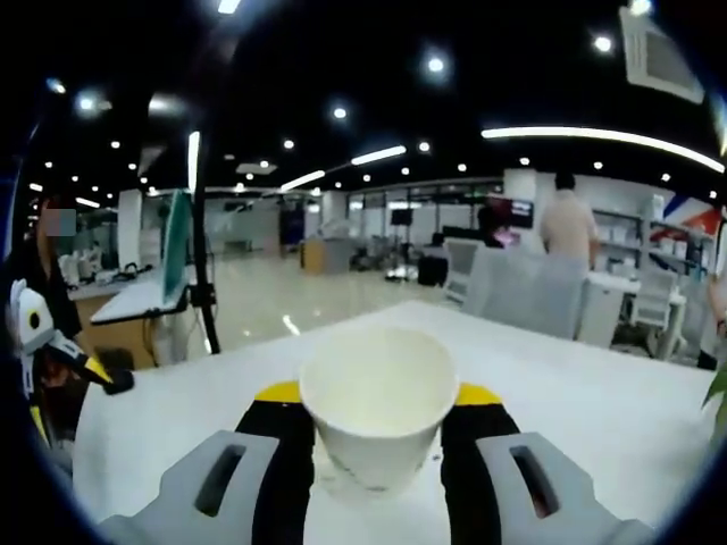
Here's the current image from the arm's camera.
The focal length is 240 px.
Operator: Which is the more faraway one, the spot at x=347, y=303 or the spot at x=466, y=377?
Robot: The spot at x=347, y=303.
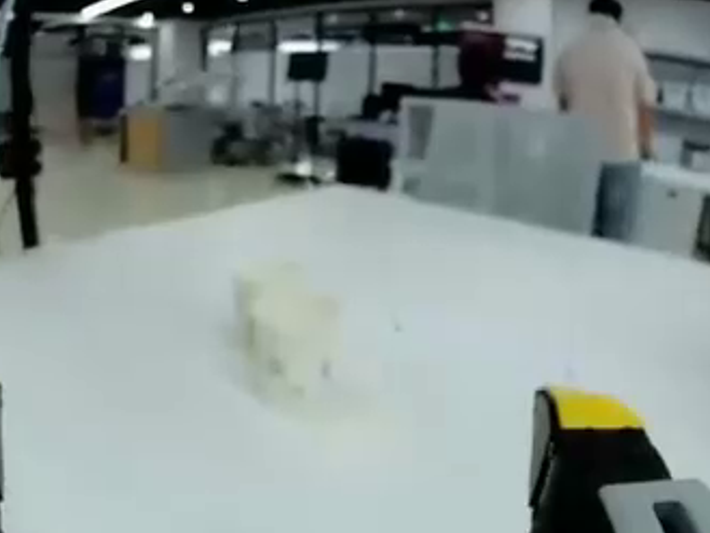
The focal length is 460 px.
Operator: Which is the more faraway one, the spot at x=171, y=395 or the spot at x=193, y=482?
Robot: The spot at x=171, y=395.
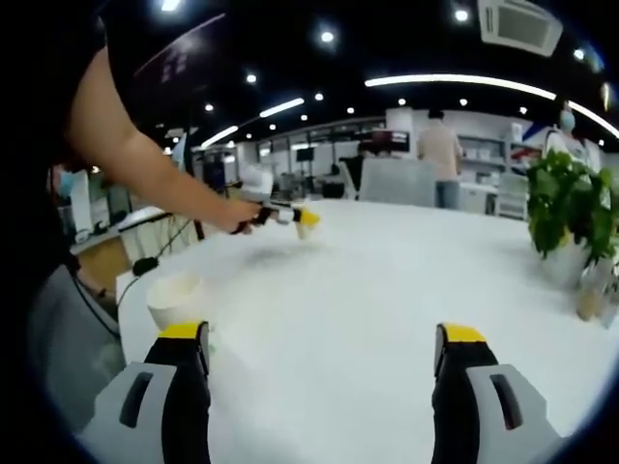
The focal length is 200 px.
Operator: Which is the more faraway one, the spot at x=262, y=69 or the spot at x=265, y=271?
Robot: The spot at x=262, y=69.
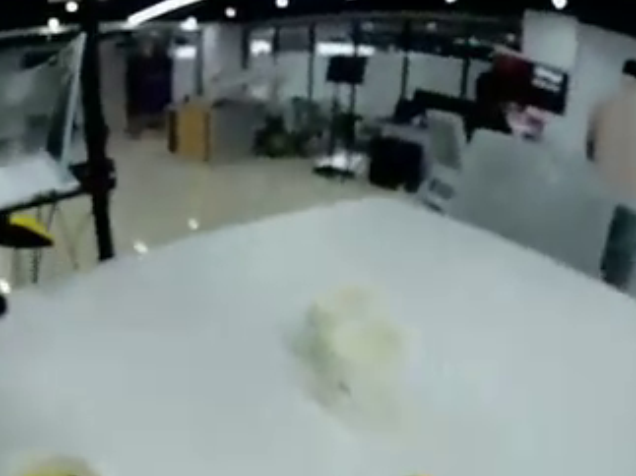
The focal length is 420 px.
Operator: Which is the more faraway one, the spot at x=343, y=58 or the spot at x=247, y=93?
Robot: The spot at x=247, y=93.
